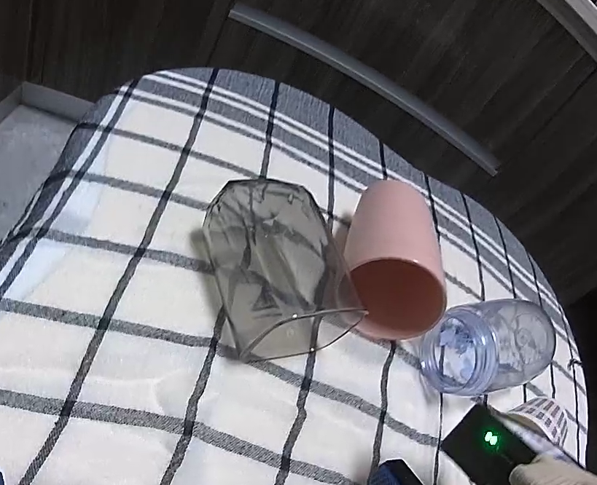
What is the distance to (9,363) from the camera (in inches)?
6.78

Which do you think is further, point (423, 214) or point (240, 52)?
point (240, 52)

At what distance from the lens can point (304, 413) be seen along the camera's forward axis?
0.238 metres

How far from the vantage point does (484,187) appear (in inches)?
34.80

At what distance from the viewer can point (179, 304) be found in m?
0.240

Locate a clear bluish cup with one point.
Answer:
[488,344]

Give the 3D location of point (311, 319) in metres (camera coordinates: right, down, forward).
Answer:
(0.009, 0.048, 0.280)

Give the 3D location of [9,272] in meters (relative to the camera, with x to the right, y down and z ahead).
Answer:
(-0.150, 0.011, 0.199)

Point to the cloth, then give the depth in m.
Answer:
(119, 427), 0.182 m

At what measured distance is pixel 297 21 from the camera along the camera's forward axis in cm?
71.8

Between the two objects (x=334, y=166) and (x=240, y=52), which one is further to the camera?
(x=240, y=52)

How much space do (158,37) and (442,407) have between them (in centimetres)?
77.2

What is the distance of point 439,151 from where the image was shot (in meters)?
0.848

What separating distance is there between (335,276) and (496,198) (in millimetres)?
780

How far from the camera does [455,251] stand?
42.9 centimetres

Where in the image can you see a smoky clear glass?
[269, 274]

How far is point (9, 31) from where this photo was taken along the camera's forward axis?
26.16 inches

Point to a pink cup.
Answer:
(396,263)

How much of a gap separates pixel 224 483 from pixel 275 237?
12.7cm

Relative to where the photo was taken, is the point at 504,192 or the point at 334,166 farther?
the point at 504,192

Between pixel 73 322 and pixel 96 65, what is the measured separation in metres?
0.785
